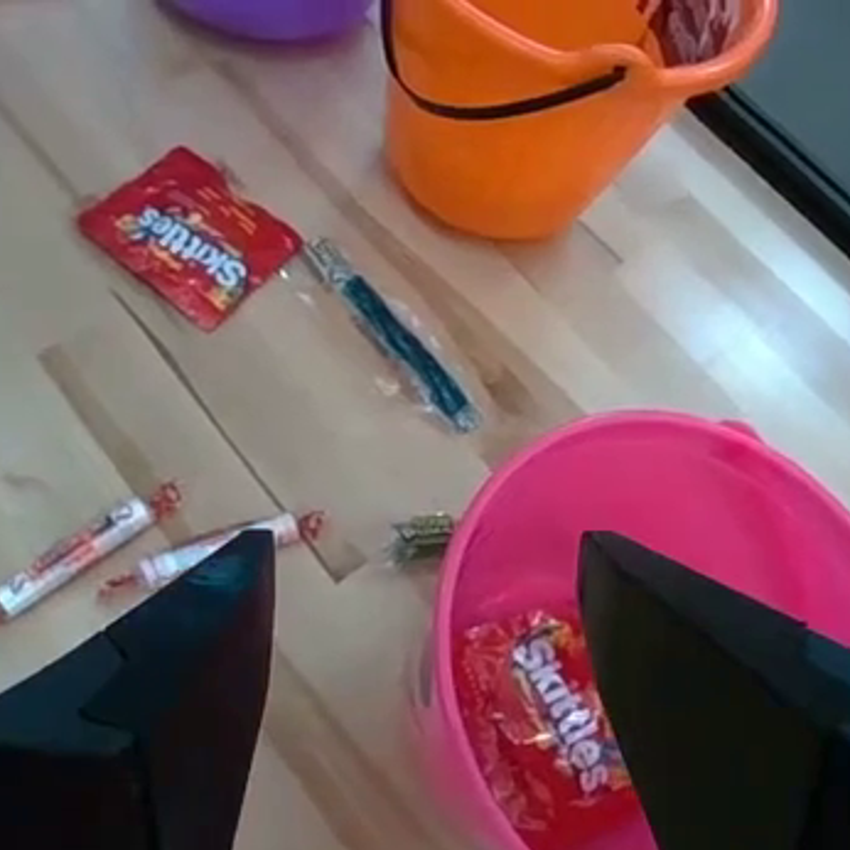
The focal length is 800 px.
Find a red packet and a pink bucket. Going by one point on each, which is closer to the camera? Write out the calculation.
Red packet: at (192, 237), depth ≈ 37.6 cm
Pink bucket: at (666, 477), depth ≈ 26.1 cm
Compare the depths: 26.1 < 37.6
Closer: pink bucket
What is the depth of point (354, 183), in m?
0.415
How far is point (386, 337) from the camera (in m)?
0.374
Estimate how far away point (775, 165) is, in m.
0.468
